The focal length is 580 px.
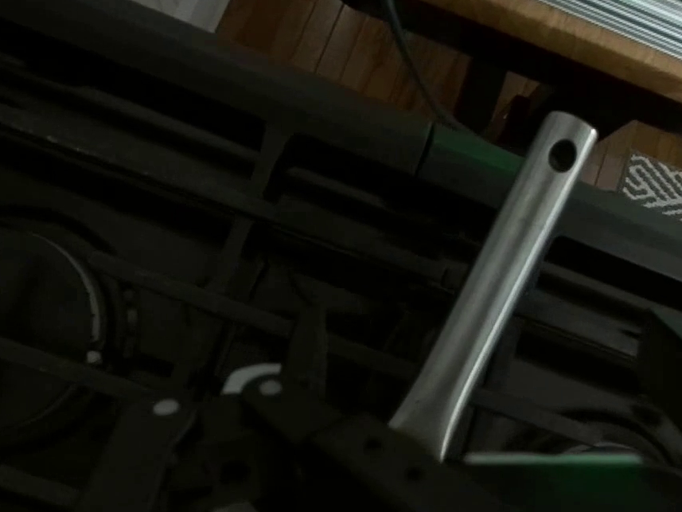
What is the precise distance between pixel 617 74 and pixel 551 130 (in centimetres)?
27.1

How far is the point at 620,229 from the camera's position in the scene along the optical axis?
1.033 feet

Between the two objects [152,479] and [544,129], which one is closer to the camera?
[152,479]

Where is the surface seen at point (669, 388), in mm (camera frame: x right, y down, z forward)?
(81, 33, 139)

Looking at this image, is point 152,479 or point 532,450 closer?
point 152,479

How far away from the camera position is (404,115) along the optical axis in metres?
0.31

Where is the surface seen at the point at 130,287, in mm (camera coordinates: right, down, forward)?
(-117, 17, 333)

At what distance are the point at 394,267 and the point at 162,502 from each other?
8.56 inches

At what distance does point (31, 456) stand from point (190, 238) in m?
0.14

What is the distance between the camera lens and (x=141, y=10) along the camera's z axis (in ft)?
1.00

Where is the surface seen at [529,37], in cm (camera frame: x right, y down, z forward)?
(15.0, -17.3, 45.7)

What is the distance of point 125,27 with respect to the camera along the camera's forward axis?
0.30 m

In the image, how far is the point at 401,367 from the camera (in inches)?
11.45

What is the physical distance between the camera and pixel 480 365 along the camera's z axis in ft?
0.74

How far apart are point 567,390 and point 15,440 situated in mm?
309

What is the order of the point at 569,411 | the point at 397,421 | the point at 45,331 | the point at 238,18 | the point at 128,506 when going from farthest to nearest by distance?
the point at 238,18 → the point at 569,411 → the point at 45,331 → the point at 397,421 → the point at 128,506

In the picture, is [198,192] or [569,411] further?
[569,411]

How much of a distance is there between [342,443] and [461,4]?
1.419ft

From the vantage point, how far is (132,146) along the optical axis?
33.2 centimetres

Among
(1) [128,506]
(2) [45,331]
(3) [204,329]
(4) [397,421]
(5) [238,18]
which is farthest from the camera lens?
(5) [238,18]

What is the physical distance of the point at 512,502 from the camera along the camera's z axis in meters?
0.08

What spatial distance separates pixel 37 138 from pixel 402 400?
8.24 inches

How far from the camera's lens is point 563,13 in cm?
44.2
